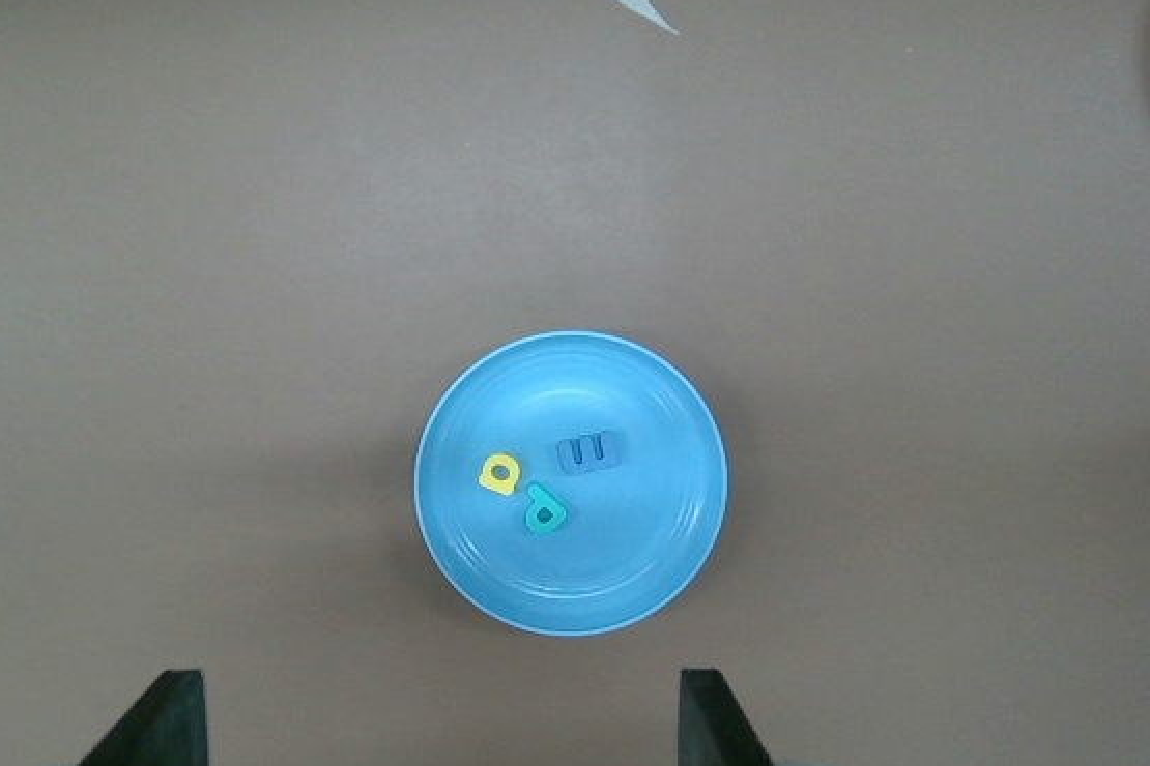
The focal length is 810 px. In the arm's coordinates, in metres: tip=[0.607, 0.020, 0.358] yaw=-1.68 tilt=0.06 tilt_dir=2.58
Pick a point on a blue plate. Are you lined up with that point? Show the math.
Blue plate: pixel (645, 549)
Spot straight below the gripper: (493, 403)
Gap right in the picture: about 0.097 m
Gap up in the picture: about -0.099 m
Picture right, in the arm's axes = (cos(yaw), sin(yaw)) = (cos(-1.68), sin(-1.68)) = (-0.109, -0.994)
Picture up, in the arm's axes = (-sin(yaw), cos(yaw)) = (0.994, -0.109)
Move = gap right * picture right + gap up * picture up = 0.097 * (-0.109, -0.994) + (-0.099) * (0.994, -0.109) = (-0.109, -0.086) m
Target = tip + move = (0.607, 0.020) + (-0.109, -0.086) = (0.498, -0.066) m
Distance to move = sqrt((-0.109)^2 + (-0.086)^2) = 0.139 m
Lined up (within 0.02 m)? 0.139 >= 0.02, so no
